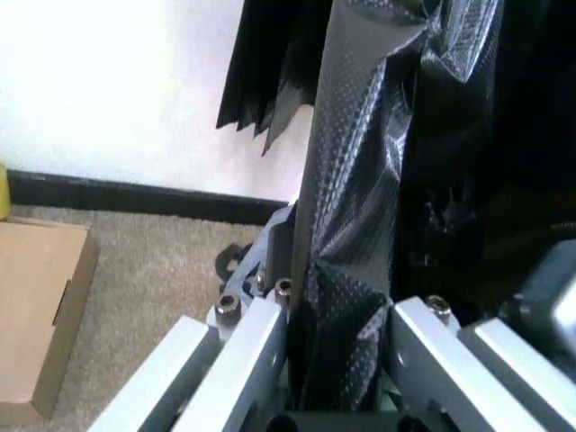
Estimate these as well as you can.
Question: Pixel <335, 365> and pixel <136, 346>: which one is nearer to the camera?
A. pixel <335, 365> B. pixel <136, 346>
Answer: A

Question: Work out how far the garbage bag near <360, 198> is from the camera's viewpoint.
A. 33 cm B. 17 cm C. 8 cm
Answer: C

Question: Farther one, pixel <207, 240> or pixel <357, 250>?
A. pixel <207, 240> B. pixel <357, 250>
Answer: A

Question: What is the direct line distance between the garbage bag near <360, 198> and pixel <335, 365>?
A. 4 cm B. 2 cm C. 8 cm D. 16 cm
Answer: A

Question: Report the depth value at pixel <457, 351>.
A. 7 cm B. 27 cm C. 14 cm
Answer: A

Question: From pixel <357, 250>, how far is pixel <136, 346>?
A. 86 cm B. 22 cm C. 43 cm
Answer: C

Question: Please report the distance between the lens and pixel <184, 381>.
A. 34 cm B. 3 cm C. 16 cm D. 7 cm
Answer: D

